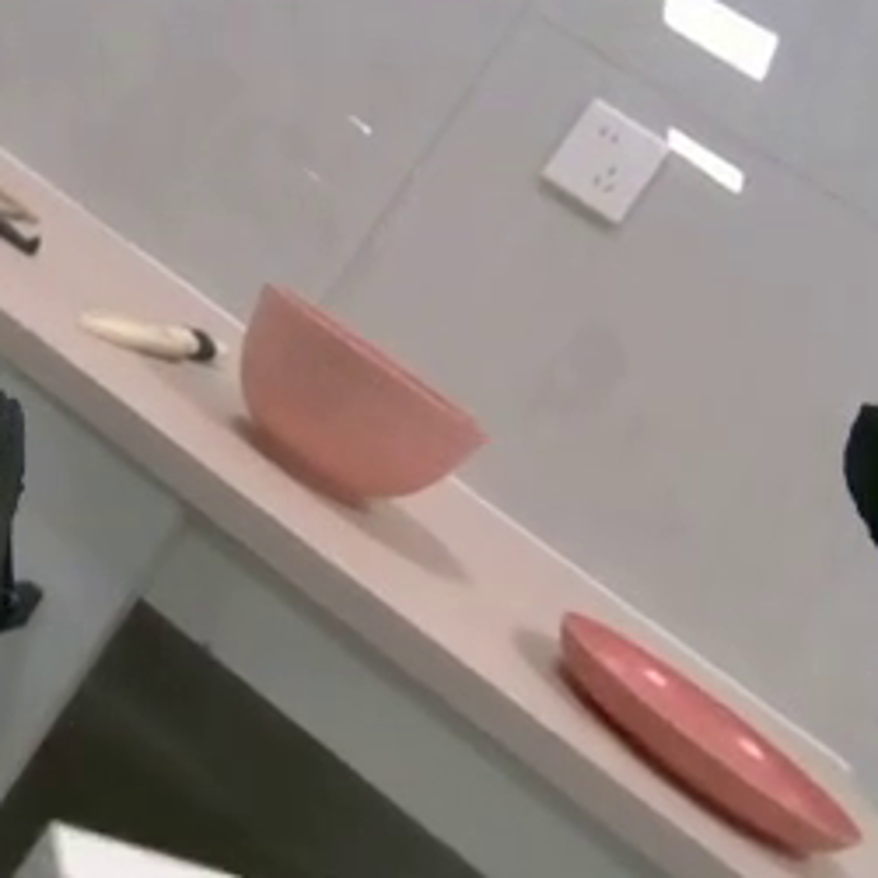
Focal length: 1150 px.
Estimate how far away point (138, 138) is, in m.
1.166
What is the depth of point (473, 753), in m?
0.462
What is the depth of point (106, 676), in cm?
51.5
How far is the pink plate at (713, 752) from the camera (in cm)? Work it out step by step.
Real size ≈ 15.6 cm
Endpoints: (560, 635), (840, 849)
Size in pixels = sqrt((840 - 560)^2 + (849 - 635)^2) = 352 px
Depth = focal length * real size / size in pixels = 1150 * 15.6 / 352 = 51.0 cm
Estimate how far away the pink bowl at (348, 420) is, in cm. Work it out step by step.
Real size ≈ 11.9 cm
Endpoints: (247, 347), (431, 480)
Size in pixels = sqrt((431 - 247)^2 + (480 - 347)^2) = 227 px
Depth = focal length * real size / size in pixels = 1150 * 11.9 / 227 = 60.3 cm
